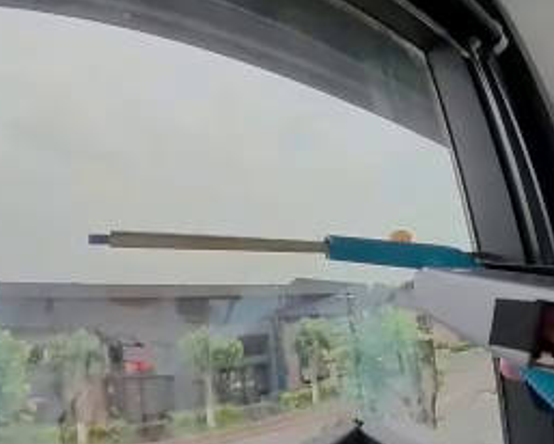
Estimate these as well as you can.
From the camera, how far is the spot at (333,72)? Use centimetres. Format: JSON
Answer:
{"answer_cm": 31.7}
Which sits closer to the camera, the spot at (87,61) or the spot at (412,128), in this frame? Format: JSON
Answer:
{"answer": "spot at (87,61)"}
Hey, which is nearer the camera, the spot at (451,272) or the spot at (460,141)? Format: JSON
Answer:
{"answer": "spot at (451,272)"}
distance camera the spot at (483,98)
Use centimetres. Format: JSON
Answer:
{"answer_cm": 33.3}
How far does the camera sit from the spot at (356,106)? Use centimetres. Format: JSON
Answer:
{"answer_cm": 31.9}
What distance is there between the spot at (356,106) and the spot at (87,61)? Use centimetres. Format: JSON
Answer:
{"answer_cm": 23.7}
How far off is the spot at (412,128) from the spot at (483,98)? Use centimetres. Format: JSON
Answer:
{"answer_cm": 10.1}
